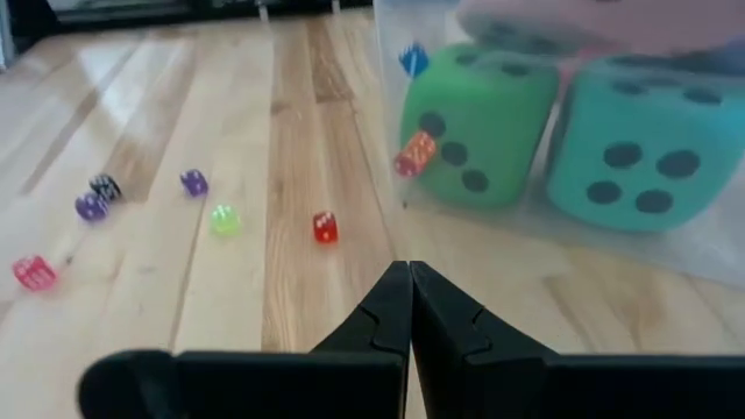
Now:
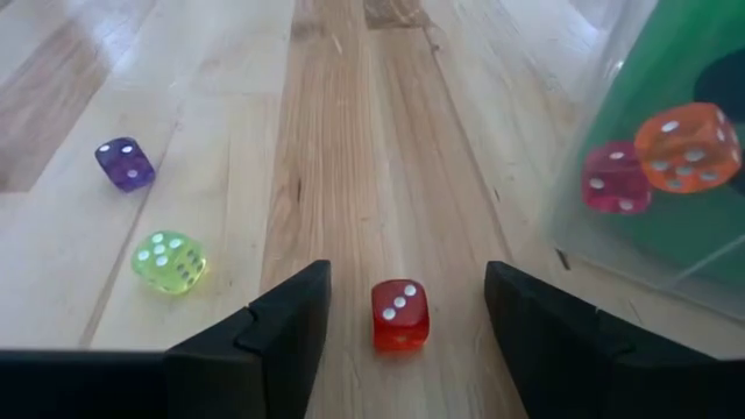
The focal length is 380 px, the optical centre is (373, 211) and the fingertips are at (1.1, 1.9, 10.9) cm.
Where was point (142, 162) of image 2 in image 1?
[202, 180]
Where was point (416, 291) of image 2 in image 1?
[330, 214]
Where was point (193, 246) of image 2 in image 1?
[235, 210]
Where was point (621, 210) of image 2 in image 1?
[408, 175]
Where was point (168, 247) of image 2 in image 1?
[224, 209]
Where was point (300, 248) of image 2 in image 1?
[283, 212]
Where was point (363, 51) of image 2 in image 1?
[313, 117]
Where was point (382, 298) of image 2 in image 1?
[317, 219]
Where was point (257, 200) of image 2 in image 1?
[261, 194]
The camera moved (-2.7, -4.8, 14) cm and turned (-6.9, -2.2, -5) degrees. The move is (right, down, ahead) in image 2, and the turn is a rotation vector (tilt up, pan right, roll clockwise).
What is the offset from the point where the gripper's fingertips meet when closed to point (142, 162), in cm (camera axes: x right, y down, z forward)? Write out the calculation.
Match in image 1: (202, 180)
Lens distortion: small
With the camera's turn undone = (202, 180) rotated by (6.9, 2.2, 5) degrees = (221, 120)
Disparity in x = 221 - 142 = 79 px
Pixels from centre = 221 - 373 = -152 px
Depth = (focal length × move right - pixels from centre × move ahead) / disparity = (380 × (-2.7) - (-152) × 14) / 79 = (-1026 - (-2128)) / 79 = 1102 / 79 = 13.9 cm
Right of the camera = (x - centre x) × depth / focal length = (142 - 373) × 13.9 / 380 = -8.4 cm
Down from the camera = (y - centre y) × depth / focal length = (162 - 211) × 13.9 / 380 = -1.8 cm
From the fingertips = (right, down, depth) - fingertips = (-8.4, -1.8, 13.9) - (1.1, 1.9, 10.9) = (-9.5, -3.7, 3.0) cm
Would the fingertips close on that exact spot? no
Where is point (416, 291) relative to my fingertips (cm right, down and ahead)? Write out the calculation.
Match in image 1: (330, 214)
Lens distortion: small
With the camera's turn undone = (330, 214) rotated by (6.9, 2.2, 5) degrees = (346, 165)
Disparity in y = 165 - 291 = -126 px
Pixels from centre = 165 - 211 = -46 px
Depth = (focal length × move down - pixels from centre × move ahead) / disparity = (380 × (-4.8) - (-46) × 14) / (-126) = (-1824 - (-644)) / (-126) = -1180 / (-126) = 9.4 cm
Right of the camera = (x - centre x) × depth / focal length = (416 - 373) × 9.4 / 380 = 1.1 cm
Down from the camera = (y - centre y) × depth / focal length = (291 - 211) × 9.4 / 380 = 2.0 cm
From the fingertips = (right, down, depth) - fingertips = (1.1, 2.0, 9.4) - (1.1, 1.9, 10.9) = (0.0, 0.1, -1.5) cm
Would the fingertips close on that exact spot? yes
